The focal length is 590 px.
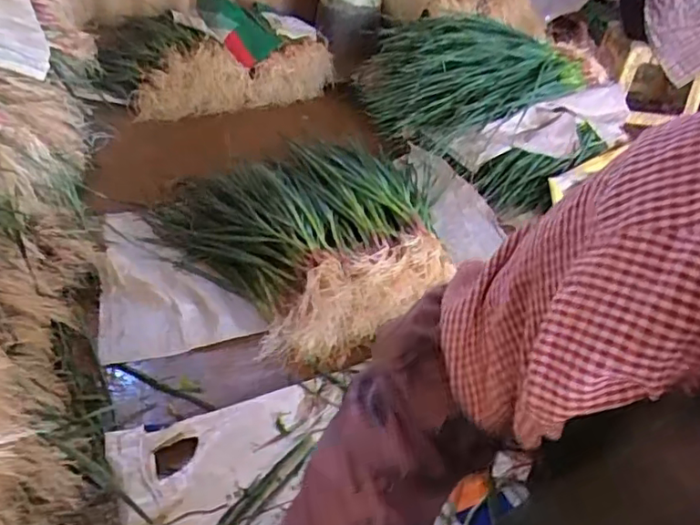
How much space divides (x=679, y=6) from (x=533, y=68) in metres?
0.67

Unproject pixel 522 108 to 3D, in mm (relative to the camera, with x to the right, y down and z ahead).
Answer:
(504, -451, 1735)

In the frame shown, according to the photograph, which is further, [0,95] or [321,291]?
[0,95]

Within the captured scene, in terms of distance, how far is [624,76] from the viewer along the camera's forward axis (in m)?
2.16

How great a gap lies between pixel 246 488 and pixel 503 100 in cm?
133.4

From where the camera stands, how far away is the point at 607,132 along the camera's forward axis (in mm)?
1881

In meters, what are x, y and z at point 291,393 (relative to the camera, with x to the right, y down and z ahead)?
(-0.094, 0.210, 0.956)

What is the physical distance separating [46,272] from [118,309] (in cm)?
13.5

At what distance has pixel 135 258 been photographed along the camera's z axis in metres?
1.20

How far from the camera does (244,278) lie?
3.725ft

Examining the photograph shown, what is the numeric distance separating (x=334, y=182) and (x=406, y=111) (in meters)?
0.57

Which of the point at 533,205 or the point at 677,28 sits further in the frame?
the point at 677,28

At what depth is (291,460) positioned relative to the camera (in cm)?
86.8

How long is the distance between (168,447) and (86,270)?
1.400 feet

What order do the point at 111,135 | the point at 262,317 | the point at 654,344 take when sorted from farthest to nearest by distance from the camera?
the point at 111,135
the point at 262,317
the point at 654,344

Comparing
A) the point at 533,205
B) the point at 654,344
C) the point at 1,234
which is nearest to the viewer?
the point at 654,344

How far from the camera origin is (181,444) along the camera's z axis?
856 millimetres

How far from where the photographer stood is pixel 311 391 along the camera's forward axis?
95.7 centimetres

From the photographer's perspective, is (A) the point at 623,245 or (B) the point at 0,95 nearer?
(A) the point at 623,245

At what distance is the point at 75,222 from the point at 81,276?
0.11m

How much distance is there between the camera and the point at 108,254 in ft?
3.79

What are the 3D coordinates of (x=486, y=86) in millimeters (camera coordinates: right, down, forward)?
(402, -521, 1757)

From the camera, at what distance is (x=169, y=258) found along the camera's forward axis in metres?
1.24
